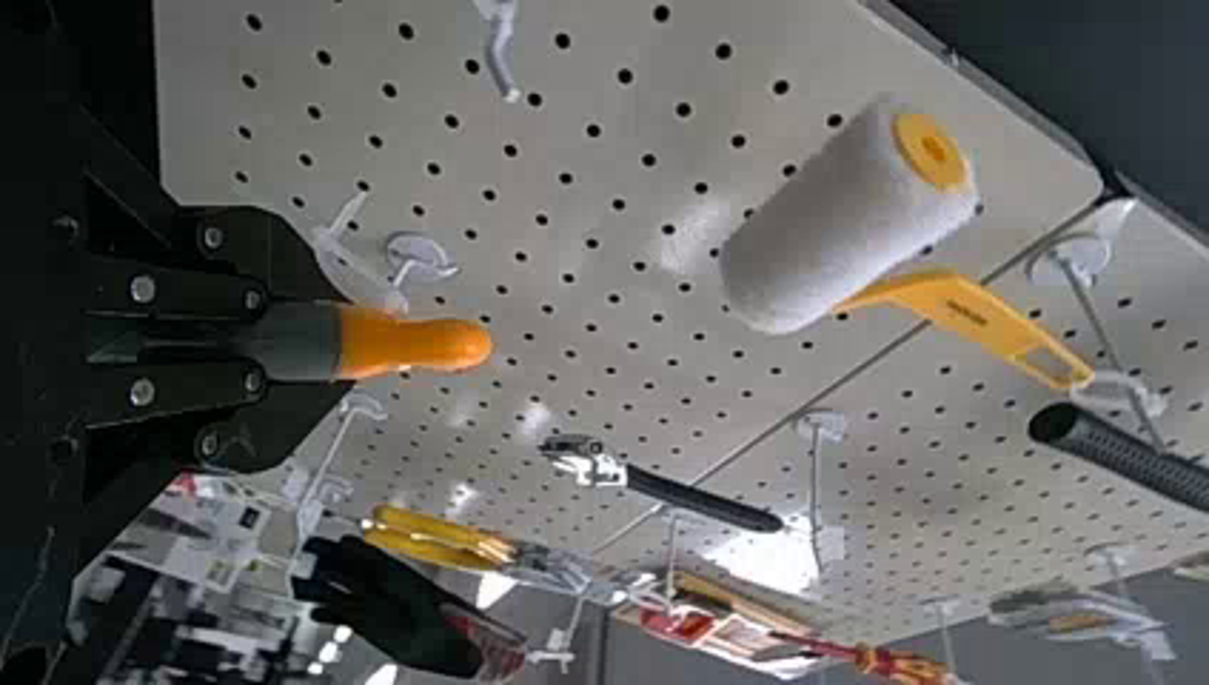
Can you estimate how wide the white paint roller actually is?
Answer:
0.040 m
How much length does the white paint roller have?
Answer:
0.080 m
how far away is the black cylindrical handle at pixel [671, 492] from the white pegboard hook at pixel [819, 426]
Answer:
0.140 m
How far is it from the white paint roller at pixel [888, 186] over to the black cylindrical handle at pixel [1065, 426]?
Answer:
0.197 m
